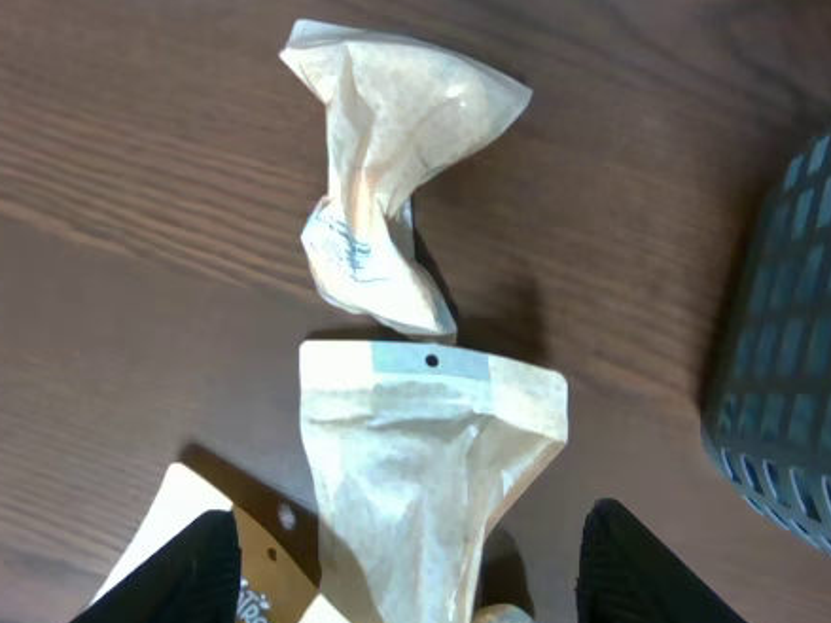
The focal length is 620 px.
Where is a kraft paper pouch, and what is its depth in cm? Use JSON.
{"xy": [419, 105], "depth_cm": 34.5}
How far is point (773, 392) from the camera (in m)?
0.280
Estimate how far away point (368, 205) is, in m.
0.326
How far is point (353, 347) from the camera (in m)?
0.359
